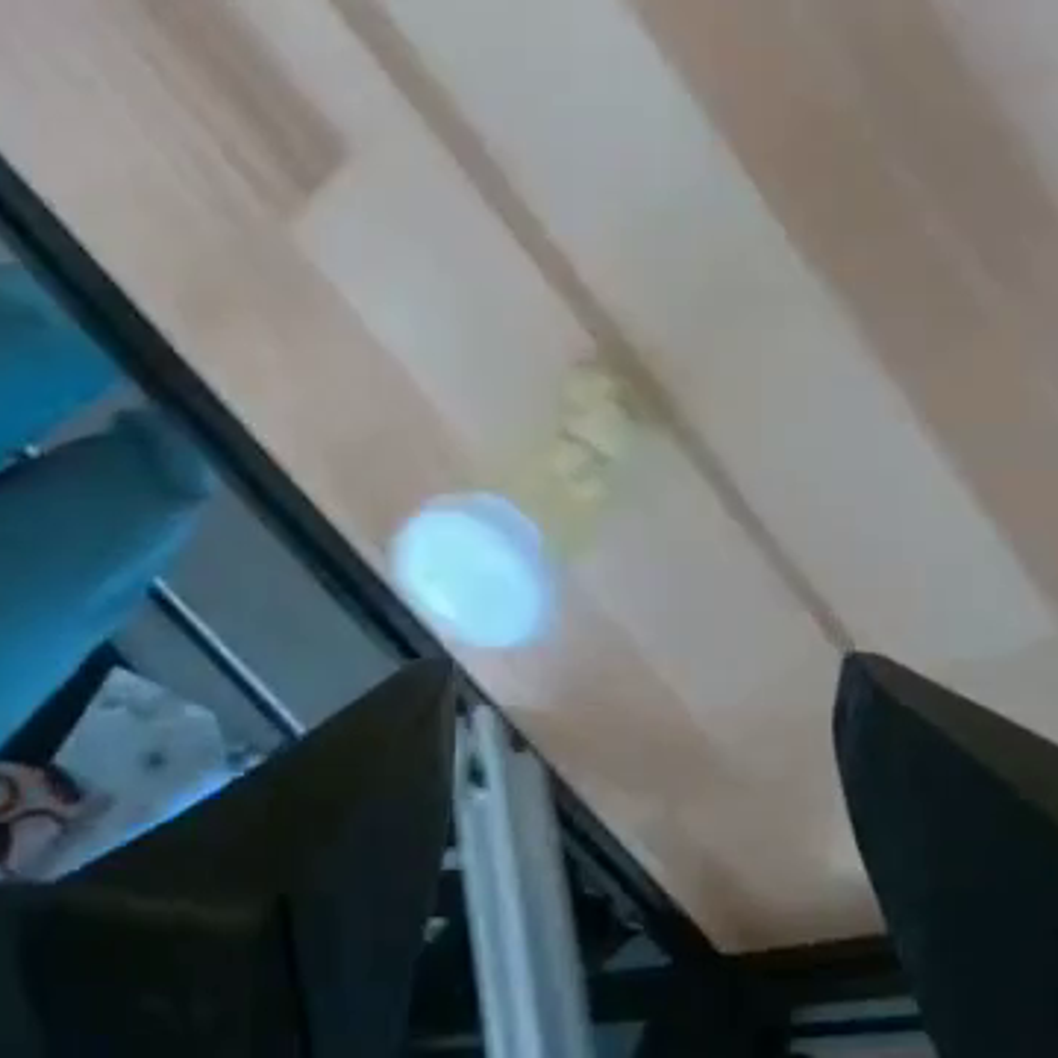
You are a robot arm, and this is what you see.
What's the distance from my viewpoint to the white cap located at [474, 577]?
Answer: 5.7 inches
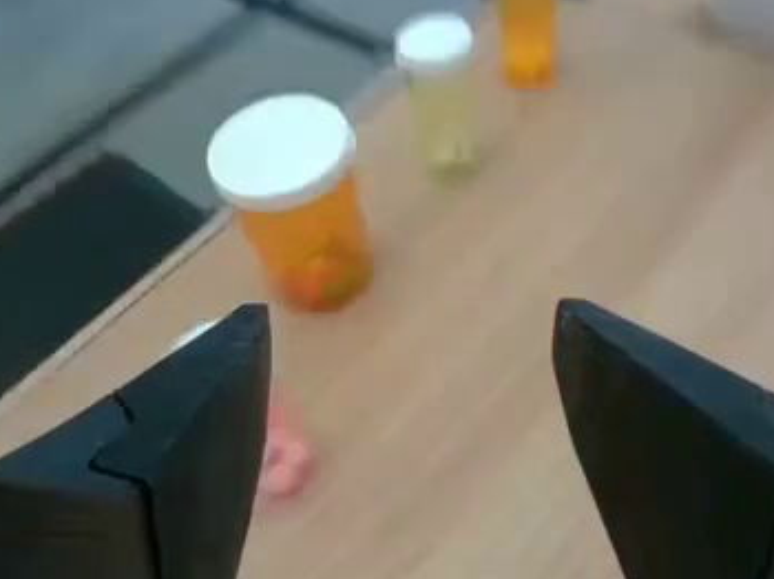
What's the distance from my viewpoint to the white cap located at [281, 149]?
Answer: 8.5 inches
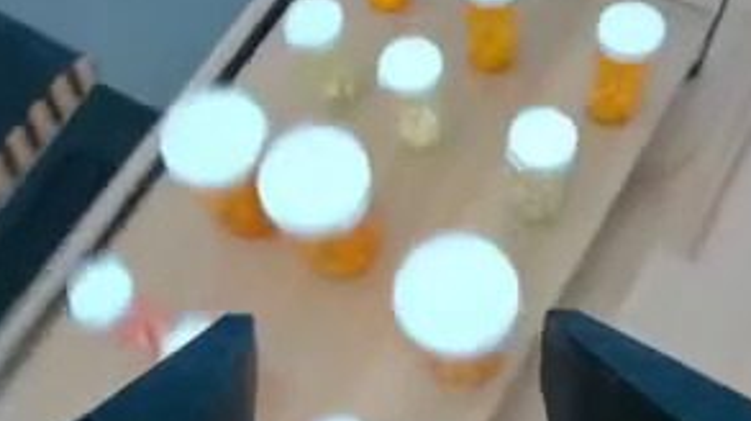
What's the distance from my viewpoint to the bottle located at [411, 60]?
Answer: 13.5 inches
